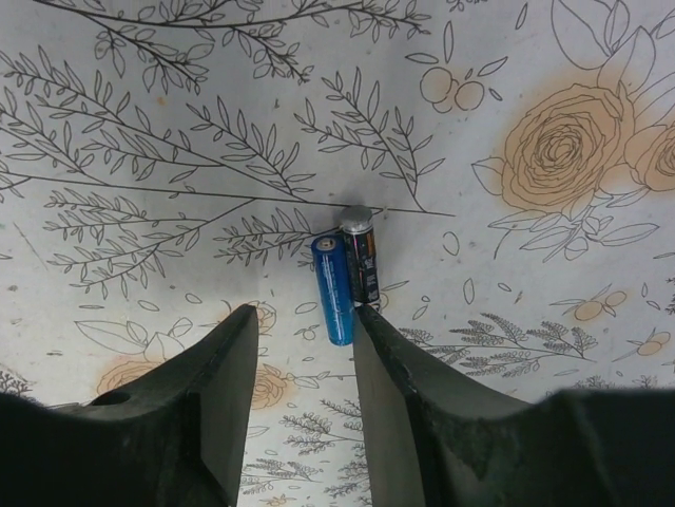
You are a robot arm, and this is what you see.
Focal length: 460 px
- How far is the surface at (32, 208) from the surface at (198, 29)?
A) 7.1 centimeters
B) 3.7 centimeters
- A) 7.1 centimeters
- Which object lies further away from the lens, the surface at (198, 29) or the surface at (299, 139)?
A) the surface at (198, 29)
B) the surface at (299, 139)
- B) the surface at (299, 139)
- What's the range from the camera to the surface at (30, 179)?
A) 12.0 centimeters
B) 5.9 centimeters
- A) 12.0 centimeters
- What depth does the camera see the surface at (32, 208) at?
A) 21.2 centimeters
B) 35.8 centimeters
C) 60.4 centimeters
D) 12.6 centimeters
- D) 12.6 centimeters
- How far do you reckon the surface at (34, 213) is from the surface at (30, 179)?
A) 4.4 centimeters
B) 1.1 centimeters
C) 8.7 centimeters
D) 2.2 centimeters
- B) 1.1 centimeters
